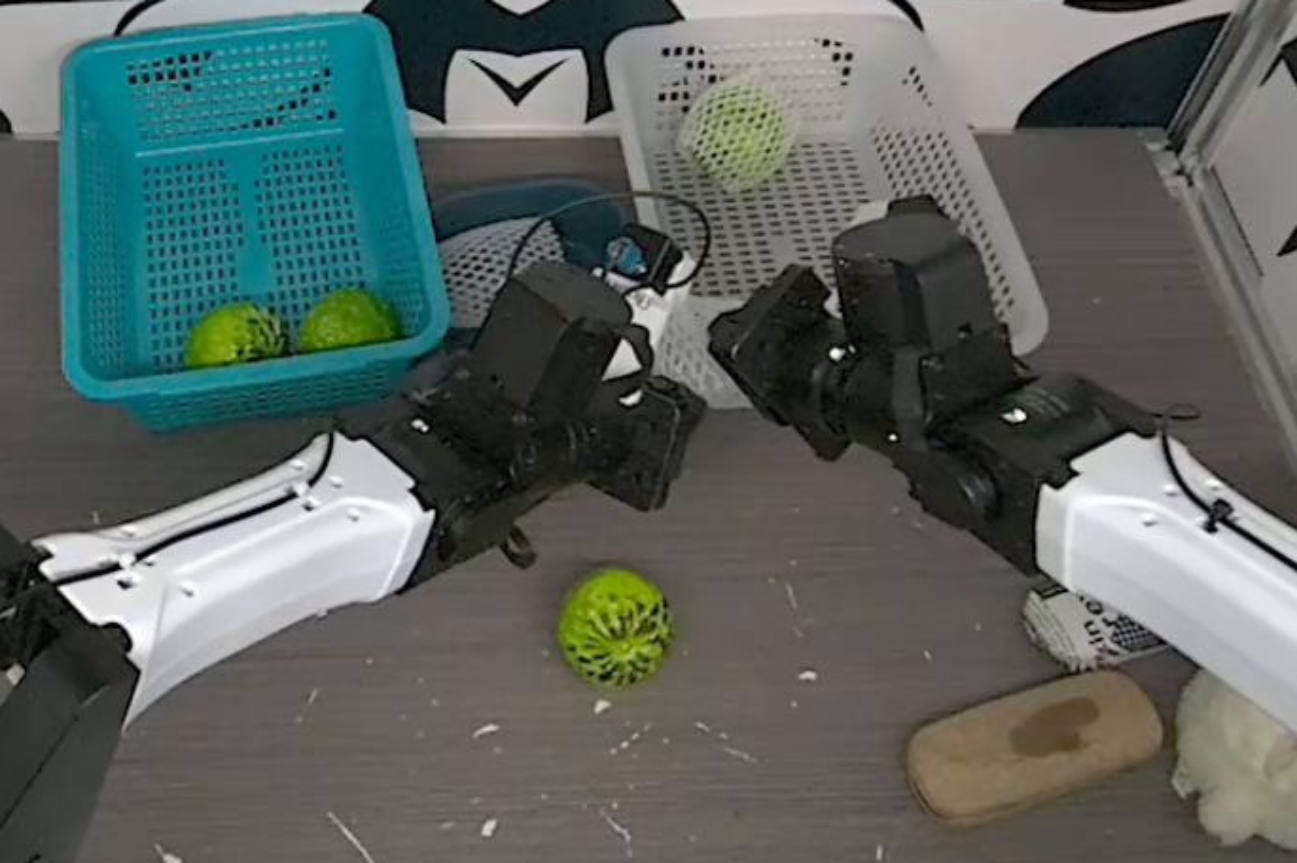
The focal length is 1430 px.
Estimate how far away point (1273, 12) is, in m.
1.14
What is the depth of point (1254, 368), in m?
1.11
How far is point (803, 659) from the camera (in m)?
0.94
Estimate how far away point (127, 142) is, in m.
1.19
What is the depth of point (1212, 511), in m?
0.55
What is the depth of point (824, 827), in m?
0.87
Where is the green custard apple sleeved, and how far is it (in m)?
(737, 137), 1.131 m
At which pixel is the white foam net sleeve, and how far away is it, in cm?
(737, 131), 112.8 cm
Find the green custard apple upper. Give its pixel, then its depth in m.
(614, 631), 0.880 m
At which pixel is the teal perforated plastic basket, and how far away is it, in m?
(207, 167), 1.201 m
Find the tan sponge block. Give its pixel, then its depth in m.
(968, 759), 0.861 m
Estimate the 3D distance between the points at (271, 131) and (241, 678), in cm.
48.3
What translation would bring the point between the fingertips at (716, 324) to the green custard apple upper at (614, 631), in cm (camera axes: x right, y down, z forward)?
-6.0, 18.8, 1.3
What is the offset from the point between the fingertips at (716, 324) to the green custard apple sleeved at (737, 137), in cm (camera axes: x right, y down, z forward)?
6.4, -14.1, 26.4
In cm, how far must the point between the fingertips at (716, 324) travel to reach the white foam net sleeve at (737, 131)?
30.5
